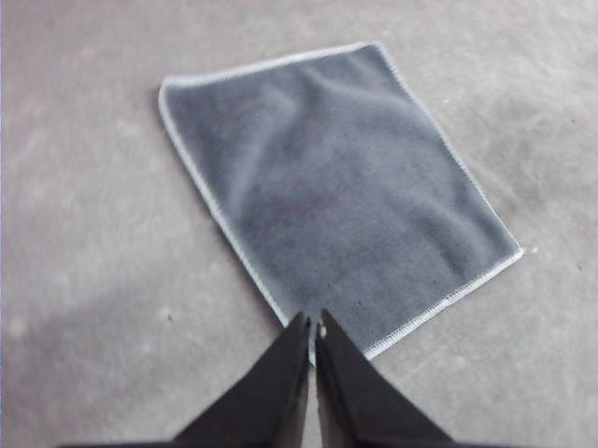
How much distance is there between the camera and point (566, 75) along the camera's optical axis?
0.519 meters

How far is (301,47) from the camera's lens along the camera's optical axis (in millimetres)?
400

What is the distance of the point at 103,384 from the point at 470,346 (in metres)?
0.250

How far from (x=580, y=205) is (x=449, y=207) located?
15.9cm

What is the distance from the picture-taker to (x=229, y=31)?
15.00 inches

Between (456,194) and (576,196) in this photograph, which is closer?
(456,194)

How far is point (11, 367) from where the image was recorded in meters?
0.231

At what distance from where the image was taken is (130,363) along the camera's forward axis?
248 millimetres

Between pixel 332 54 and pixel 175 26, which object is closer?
pixel 175 26

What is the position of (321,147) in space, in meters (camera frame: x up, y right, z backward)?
(0.063, 0.009, -0.354)

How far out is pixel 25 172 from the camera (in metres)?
0.276

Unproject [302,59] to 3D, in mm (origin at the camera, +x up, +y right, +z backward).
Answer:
(151, -8, -392)

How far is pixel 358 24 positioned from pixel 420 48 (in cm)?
7.1

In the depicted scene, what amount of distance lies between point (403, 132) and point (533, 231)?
0.151m

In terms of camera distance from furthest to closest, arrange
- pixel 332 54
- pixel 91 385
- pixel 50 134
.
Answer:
pixel 332 54 > pixel 50 134 > pixel 91 385

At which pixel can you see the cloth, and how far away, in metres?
(326,187), 0.337 metres

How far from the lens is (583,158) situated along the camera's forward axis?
460 mm

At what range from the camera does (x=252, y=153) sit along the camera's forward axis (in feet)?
1.088
